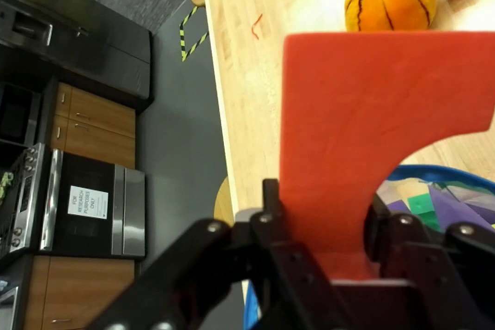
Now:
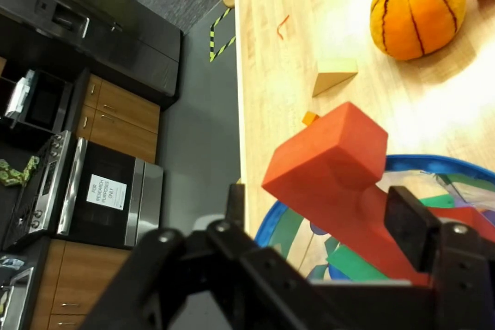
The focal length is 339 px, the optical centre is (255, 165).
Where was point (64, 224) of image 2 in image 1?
[46, 239]
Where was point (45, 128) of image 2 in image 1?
[16, 142]
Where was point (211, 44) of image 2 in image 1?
[182, 43]
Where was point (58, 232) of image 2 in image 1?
[41, 248]
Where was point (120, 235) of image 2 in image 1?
[106, 245]
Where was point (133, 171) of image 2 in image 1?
[114, 178]
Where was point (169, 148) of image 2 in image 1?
[148, 151]
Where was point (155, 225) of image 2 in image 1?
[141, 232]
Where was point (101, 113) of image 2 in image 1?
[75, 121]
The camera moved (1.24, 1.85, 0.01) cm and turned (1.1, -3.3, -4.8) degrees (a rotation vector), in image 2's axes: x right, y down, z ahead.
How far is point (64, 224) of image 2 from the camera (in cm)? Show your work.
Same point in image 1: (46, 239)
Lens distortion: small
Without the rotation = (46, 239) rotated by (-1.1, 3.3, 4.8) degrees = (66, 227)
Shift in y = 227 - 224 = 3 px, too small to triangulate
Estimated depth: about 197.9 cm
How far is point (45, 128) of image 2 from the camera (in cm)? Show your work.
Same point in image 1: (16, 142)
Lens distortion: small
Without the rotation = (16, 142) rotated by (-1.1, 3.3, 4.8) degrees = (47, 131)
Shift in y = 131 - 128 = 3 px, too small to triangulate
Estimated depth: about 238.6 cm
